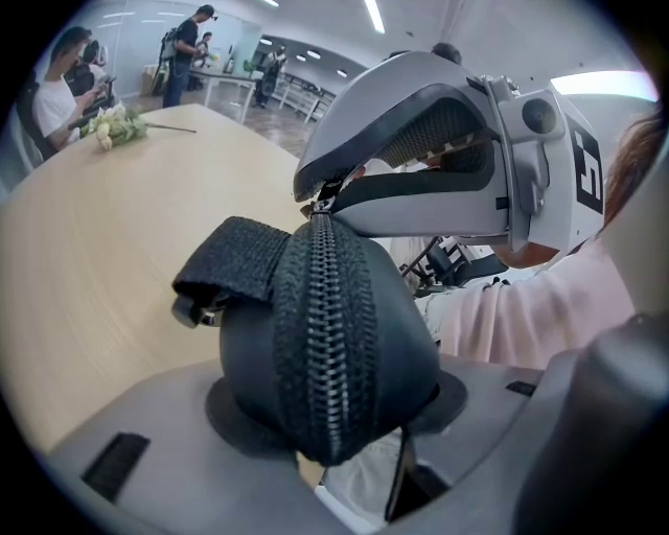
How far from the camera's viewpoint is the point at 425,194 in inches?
1.94

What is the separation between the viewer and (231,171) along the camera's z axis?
283 mm

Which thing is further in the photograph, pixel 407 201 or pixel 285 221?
pixel 285 221

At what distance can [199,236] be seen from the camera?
19.1cm

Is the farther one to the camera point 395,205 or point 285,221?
point 285,221

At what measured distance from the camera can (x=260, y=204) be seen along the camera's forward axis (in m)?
0.284

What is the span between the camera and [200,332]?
13.8cm

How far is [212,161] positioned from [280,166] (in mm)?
175

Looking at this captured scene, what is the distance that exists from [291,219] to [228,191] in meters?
0.137

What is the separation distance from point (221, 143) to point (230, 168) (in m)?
0.135

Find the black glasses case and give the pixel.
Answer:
(391, 335)

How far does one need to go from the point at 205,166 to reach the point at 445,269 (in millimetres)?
1906

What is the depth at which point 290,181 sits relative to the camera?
1.210 ft

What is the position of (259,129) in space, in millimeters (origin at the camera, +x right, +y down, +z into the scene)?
(-1151, -2099, 1844)

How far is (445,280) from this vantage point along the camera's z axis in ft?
4.840

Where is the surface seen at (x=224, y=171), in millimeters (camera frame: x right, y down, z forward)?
(-240, -204, 273)

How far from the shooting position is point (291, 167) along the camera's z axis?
404mm

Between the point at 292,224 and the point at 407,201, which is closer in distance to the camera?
the point at 407,201
